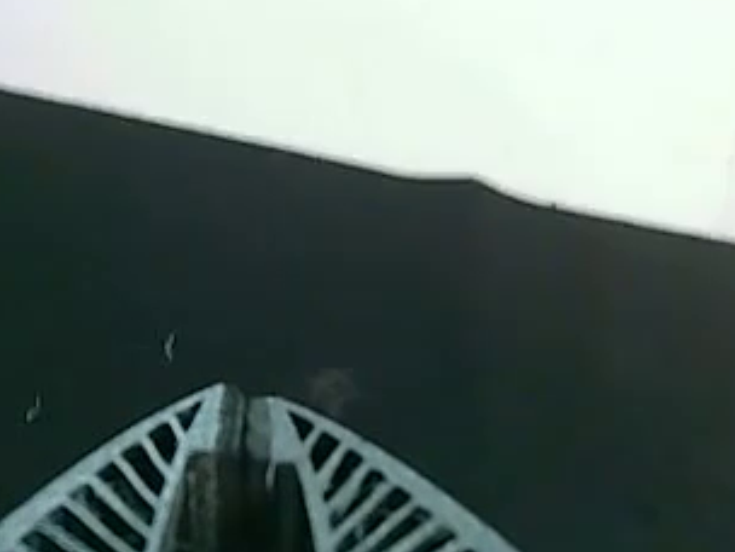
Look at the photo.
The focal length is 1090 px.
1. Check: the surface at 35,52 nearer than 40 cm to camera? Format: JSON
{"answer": false}
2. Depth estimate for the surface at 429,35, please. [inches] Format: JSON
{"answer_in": 23.7}
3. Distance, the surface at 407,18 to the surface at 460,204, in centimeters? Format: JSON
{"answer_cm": 11.0}
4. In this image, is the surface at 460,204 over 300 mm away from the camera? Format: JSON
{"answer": true}
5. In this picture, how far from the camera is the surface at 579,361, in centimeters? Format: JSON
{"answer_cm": 48.9}
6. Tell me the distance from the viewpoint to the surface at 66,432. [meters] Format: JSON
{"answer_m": 0.386}
